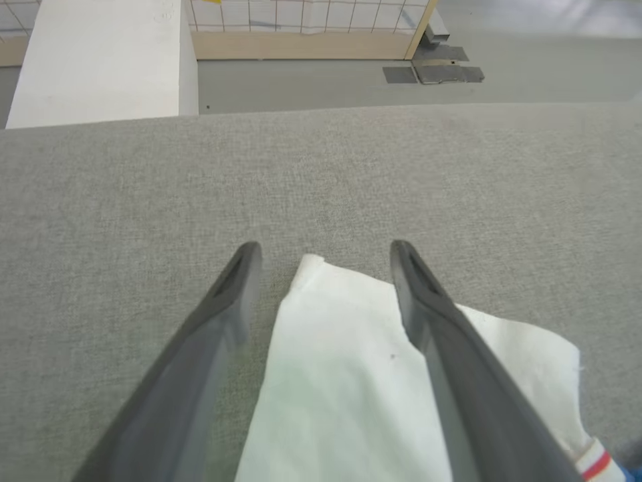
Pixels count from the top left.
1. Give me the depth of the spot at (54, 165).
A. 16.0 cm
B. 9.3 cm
A
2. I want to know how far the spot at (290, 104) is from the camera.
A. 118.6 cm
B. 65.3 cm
B
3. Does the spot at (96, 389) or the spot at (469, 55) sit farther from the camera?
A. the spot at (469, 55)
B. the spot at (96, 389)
A
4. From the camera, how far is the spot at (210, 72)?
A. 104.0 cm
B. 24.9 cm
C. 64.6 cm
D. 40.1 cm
C
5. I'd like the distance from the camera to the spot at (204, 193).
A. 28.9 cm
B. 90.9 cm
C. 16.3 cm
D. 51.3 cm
C
